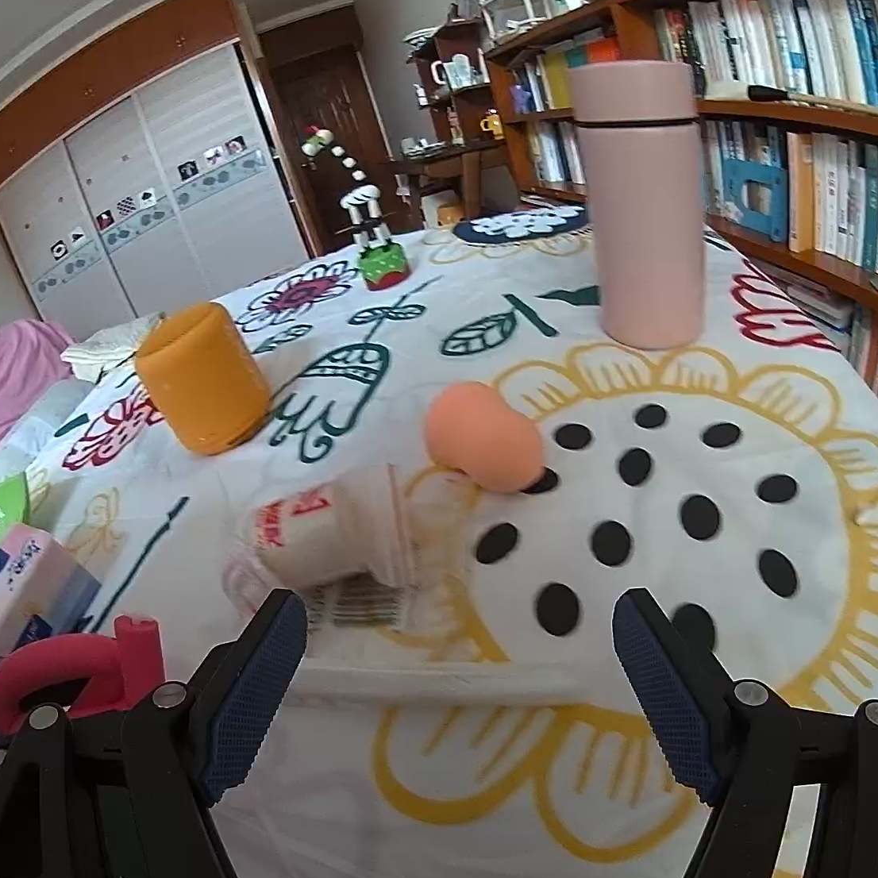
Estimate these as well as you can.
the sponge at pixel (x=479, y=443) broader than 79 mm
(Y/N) N
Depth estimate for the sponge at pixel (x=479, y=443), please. roughly 19.2 cm
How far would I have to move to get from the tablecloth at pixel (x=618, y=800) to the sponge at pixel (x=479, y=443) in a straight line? roughly 13.7 cm
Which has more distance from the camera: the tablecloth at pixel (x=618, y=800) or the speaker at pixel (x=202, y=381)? the speaker
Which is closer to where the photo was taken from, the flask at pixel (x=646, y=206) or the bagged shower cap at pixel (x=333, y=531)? the bagged shower cap
